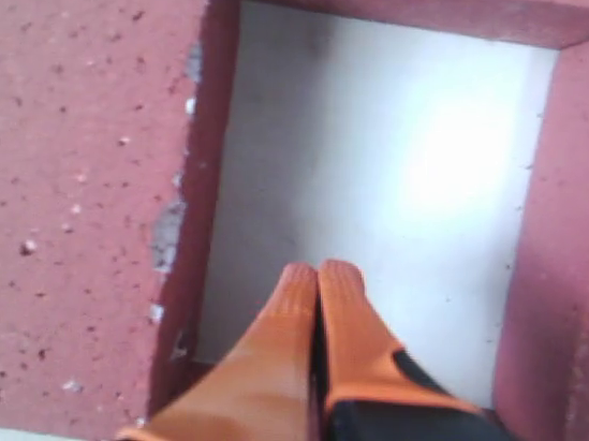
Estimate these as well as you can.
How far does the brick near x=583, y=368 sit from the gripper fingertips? Around 2.5 inches.
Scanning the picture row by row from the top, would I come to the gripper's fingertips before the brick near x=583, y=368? Yes.
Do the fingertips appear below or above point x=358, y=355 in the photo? Above.
